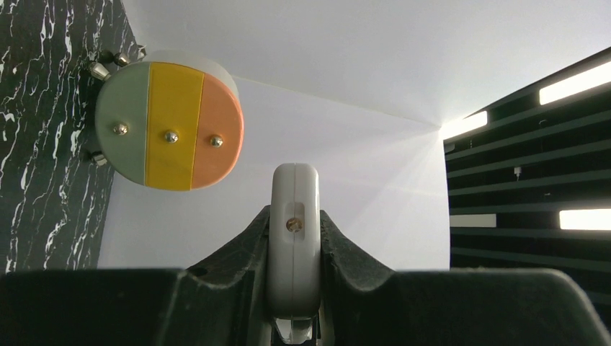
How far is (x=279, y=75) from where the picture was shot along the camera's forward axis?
863 millimetres

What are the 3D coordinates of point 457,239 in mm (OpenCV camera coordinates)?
(1260, 510, 2480)

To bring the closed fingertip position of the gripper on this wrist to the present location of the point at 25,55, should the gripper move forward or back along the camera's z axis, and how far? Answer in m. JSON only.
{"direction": "forward", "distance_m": 0.179}

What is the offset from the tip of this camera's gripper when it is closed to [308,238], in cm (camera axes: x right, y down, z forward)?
(0.5, 0.3, -4.7)

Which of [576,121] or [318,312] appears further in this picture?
[576,121]

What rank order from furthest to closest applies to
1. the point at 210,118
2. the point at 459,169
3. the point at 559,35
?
1. the point at 459,169
2. the point at 559,35
3. the point at 210,118

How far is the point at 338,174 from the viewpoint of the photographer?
92.6 cm

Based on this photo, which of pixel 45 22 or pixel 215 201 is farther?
pixel 215 201

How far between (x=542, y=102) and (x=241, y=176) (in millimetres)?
2197

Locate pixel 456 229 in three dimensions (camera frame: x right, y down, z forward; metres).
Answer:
(1.259, 0.431, 2.490)

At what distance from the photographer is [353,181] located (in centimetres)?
93.3

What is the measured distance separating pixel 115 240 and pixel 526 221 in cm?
234.4

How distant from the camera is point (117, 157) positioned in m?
0.526

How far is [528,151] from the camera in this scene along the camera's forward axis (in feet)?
6.854

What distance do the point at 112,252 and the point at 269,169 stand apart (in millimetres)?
433

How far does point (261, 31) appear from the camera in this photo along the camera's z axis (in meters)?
0.695

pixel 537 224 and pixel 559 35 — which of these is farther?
pixel 537 224

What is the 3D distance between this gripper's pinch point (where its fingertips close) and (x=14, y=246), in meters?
0.396

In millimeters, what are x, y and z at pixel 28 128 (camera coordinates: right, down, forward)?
(-311, -54, 353)

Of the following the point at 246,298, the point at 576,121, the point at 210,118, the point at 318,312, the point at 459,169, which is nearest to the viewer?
the point at 246,298

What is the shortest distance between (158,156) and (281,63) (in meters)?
0.424

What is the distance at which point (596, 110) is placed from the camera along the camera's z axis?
1.791m

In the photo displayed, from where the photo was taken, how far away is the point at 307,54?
0.765 metres

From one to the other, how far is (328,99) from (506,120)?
193.1cm

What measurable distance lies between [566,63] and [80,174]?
1.053 meters

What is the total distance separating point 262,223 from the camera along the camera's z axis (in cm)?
11.7

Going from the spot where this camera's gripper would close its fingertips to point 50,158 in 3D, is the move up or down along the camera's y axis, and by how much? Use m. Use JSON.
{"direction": "up", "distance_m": 0.040}
